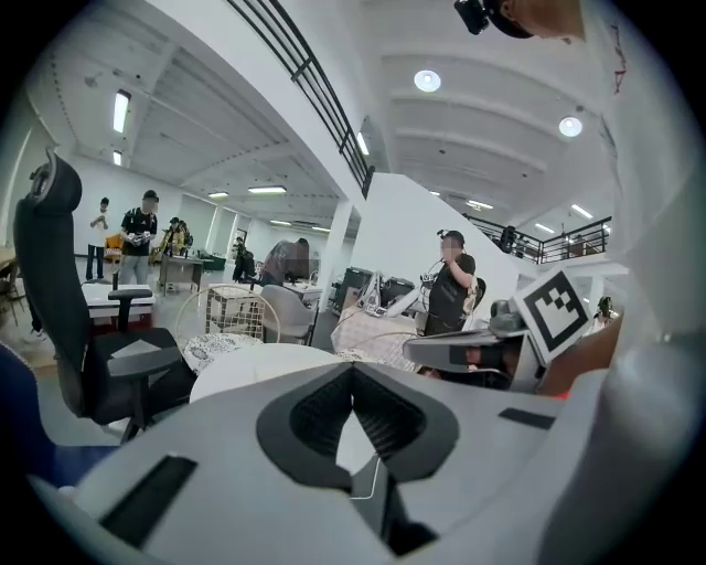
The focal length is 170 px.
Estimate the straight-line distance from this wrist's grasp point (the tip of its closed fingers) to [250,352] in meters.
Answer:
0.54

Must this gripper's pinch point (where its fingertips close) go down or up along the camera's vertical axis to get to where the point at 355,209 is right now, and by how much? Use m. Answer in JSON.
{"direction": "up", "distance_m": 1.686}

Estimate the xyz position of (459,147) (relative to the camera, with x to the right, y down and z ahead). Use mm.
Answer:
(3527, -4399, 3984)

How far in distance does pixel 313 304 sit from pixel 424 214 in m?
3.23

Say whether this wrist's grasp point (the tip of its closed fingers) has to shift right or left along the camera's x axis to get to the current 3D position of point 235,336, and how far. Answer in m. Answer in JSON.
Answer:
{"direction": "left", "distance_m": 0.676}

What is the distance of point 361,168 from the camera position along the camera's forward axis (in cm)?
365.3

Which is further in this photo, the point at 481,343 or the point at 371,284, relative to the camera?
the point at 371,284

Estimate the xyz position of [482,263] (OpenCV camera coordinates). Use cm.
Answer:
(296.3, -41.6, 318.7)

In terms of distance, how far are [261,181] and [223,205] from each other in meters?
2.47

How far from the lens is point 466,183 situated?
562.7cm

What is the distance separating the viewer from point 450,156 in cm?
454.9

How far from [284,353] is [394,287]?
102.66 inches

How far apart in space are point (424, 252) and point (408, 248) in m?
0.36

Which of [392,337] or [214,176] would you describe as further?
[214,176]

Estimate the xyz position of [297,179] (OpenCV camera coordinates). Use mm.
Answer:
(-1173, -2218, 3182)

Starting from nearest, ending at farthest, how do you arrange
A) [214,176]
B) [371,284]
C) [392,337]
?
1. [392,337]
2. [371,284]
3. [214,176]

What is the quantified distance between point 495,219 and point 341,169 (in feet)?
30.36

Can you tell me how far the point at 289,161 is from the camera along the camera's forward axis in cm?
250.9

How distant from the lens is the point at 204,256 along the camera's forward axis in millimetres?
4361

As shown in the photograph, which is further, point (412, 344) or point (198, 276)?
point (198, 276)

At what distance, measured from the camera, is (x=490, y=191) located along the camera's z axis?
5.39 m

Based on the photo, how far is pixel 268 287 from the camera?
1056 millimetres

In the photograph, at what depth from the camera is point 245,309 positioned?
1.76 m

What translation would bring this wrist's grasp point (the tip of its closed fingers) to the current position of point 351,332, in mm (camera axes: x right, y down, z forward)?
(-10, 372, 1235)

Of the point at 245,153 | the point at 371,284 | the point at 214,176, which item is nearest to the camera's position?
the point at 371,284

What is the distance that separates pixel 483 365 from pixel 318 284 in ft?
10.85

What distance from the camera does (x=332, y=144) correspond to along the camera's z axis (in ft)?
6.75
